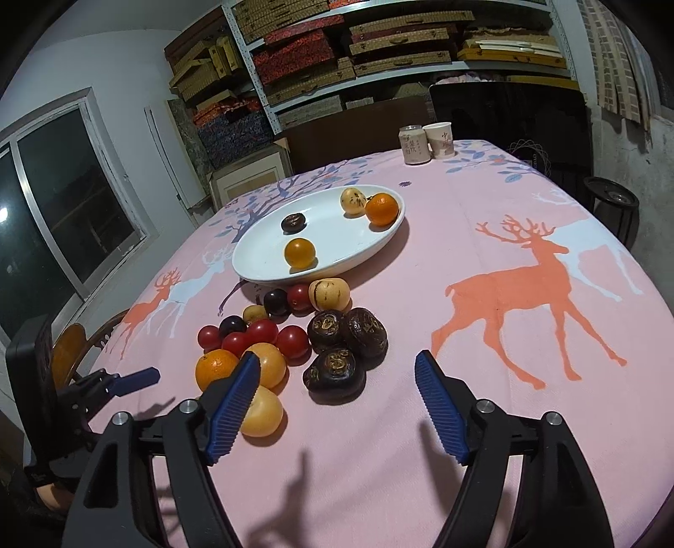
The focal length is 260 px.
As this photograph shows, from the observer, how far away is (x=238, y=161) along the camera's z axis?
56.09 inches

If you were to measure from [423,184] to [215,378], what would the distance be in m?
0.456

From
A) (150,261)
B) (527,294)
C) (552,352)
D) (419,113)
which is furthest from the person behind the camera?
(150,261)

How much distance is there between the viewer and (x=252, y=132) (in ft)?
4.676

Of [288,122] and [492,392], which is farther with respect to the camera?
[288,122]

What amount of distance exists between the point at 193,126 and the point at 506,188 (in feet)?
6.552

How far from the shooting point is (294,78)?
1.091 metres

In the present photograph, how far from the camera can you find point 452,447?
6.6 cm

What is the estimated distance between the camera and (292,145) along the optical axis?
136.6cm

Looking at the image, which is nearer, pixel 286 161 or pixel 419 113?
pixel 419 113

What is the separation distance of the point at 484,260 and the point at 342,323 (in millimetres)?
167

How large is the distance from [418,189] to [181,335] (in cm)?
45.2

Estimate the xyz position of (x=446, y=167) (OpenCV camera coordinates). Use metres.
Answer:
(0.231, -0.258, 0.482)

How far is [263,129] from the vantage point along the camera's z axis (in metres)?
1.400

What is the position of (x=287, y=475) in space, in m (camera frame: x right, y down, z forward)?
(-0.036, 0.131, 0.144)

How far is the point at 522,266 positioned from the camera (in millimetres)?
218

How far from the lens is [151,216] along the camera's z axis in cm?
122.7

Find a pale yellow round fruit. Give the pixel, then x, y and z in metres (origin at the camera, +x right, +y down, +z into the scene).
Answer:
[263, 411], at (-0.054, 0.088, 0.165)
